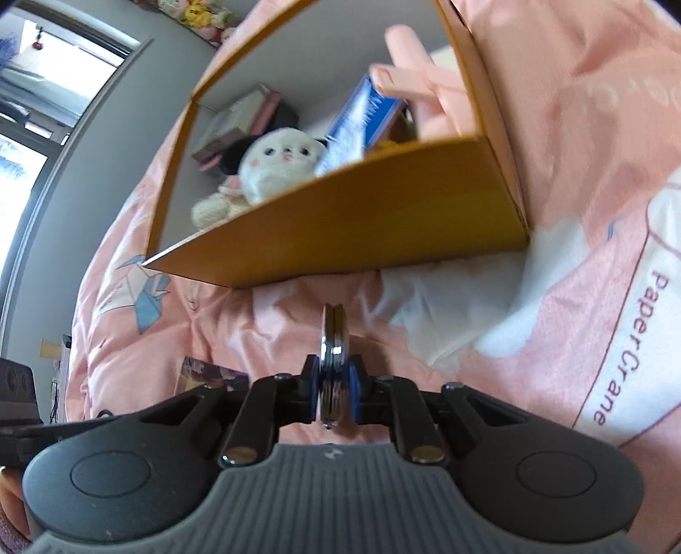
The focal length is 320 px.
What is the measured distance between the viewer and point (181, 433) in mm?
61

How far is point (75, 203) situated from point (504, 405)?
1.634 meters

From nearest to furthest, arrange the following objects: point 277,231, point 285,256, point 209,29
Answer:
point 277,231 → point 285,256 → point 209,29

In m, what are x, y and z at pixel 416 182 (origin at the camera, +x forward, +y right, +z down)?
(0.112, 0.030, -0.039)

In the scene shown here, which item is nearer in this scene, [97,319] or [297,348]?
[297,348]

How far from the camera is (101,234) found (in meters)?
1.171

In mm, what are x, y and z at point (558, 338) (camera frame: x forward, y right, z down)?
(91, 78, 18)

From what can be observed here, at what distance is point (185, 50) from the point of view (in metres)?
1.469

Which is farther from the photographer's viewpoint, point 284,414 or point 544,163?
point 544,163

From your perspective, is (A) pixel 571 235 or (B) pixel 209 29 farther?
(B) pixel 209 29

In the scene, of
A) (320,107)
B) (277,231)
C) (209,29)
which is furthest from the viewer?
(209,29)

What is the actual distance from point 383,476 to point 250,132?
1.002 ft

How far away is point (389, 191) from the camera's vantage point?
0.395 feet

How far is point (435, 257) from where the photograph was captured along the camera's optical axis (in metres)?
0.188

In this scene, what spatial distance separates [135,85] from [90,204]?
0.751m

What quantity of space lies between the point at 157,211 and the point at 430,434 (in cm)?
31.1

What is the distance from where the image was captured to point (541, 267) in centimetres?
13.1

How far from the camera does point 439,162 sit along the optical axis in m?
0.097

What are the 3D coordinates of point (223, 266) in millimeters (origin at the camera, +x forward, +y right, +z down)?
(247, -91, -17)

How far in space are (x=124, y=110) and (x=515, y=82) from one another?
182.0cm

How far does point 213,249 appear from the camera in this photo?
0.208m

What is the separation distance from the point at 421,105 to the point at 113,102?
5.927ft

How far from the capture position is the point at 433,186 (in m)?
0.113
